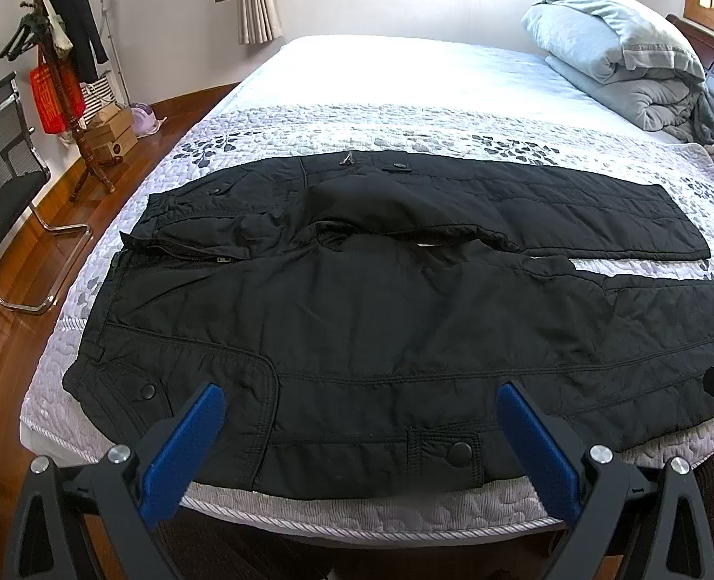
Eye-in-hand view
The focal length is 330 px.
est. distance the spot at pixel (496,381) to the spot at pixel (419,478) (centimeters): 9.5
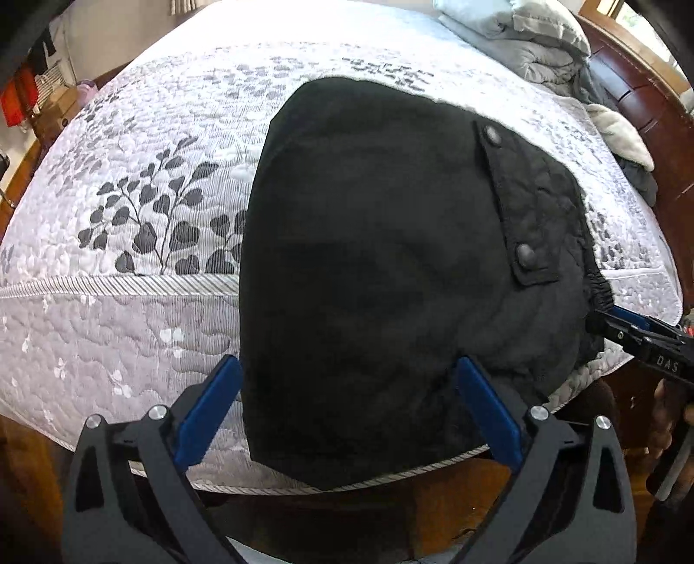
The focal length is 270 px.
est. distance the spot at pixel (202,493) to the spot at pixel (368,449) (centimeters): 11.6
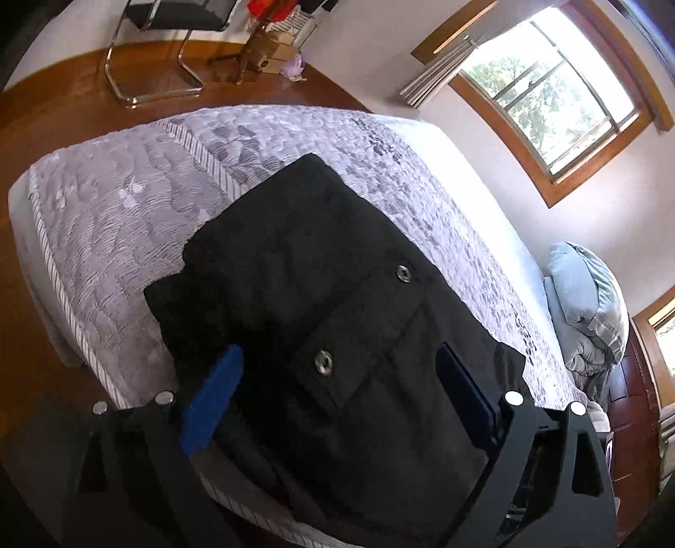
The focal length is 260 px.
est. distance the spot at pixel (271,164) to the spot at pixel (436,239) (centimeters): 27.1
